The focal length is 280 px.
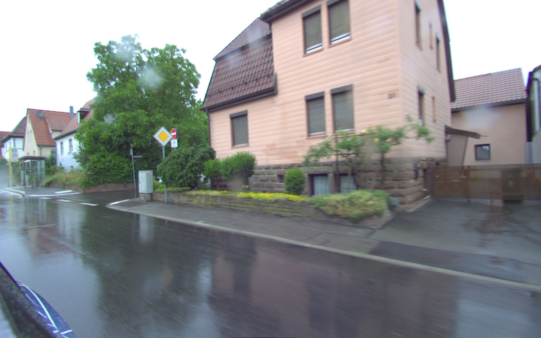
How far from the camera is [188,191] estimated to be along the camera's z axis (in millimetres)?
11548

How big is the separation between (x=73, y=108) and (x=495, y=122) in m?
48.3

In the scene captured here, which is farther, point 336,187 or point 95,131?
point 95,131

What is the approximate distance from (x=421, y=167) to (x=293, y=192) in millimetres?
4027

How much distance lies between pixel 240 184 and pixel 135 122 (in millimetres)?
11134

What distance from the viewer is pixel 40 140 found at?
35483 millimetres

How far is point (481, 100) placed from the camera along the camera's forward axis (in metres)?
15.9

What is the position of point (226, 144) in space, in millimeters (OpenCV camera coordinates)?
(-1785, -1024, 12573)

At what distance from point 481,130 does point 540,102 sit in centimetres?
268

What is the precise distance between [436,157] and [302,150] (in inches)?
199

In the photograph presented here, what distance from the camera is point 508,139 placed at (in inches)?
597

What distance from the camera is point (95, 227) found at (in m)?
18.7

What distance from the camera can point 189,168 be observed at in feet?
35.4

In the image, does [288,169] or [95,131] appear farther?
[95,131]

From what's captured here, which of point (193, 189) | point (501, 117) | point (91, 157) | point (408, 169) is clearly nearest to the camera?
point (408, 169)

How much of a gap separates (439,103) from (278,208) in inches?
334

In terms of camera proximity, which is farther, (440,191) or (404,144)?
(440,191)

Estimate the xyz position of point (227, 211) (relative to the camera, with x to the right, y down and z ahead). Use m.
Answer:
(-1.27, 1.38, 9.24)

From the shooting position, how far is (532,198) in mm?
8078

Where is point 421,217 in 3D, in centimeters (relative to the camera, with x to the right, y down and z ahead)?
(391, 120, 708)

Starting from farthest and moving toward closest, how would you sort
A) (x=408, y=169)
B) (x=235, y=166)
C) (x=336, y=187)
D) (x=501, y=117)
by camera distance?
(x=501, y=117) → (x=235, y=166) → (x=336, y=187) → (x=408, y=169)

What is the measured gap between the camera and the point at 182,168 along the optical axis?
11080 mm

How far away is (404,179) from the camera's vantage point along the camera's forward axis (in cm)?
768
